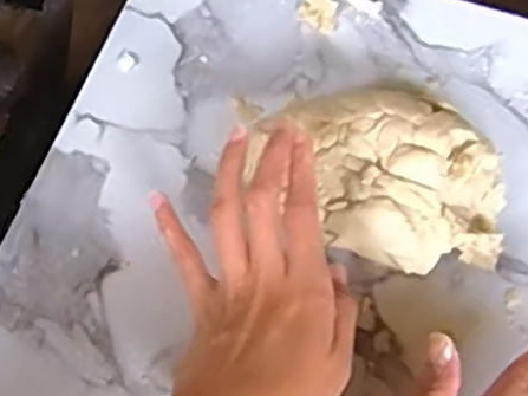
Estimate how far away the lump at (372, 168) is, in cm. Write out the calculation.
Edge pixels: (251, 150), (496, 150)
Physical size ≈ 13.5 cm
Size in the image = 496 − 251 = 245 px
Focal length ≈ 810 px
Depth = focal length × physical size ÷ size in the image = 810 × 13.5 ÷ 245 = 44.6 cm
